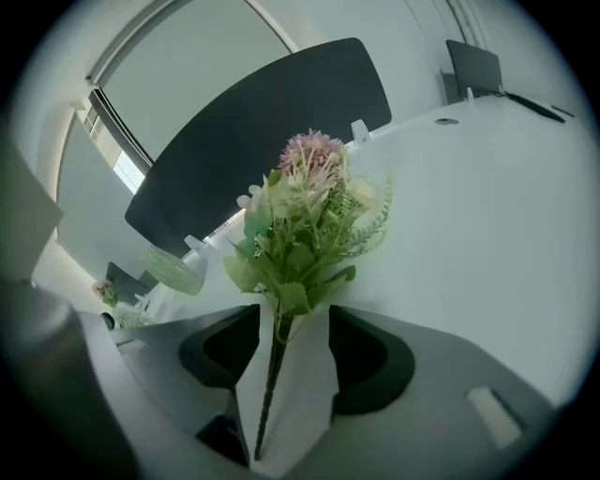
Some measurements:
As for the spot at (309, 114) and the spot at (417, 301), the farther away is the spot at (309, 114).
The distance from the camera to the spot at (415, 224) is 116 millimeters.
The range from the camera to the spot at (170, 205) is 288 millimeters.
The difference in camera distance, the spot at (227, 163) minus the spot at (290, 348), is 168 millimeters.
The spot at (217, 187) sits 295 millimeters from the camera.
